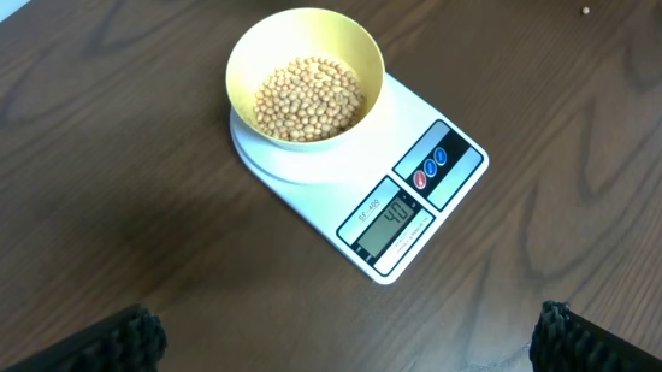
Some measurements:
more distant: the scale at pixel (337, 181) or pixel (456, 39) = Pixel (456, 39)
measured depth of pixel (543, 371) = 0.09 m
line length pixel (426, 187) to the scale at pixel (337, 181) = 0.08 m
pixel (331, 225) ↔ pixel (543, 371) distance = 0.23 m
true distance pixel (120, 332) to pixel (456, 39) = 0.41 m
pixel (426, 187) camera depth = 0.33 m
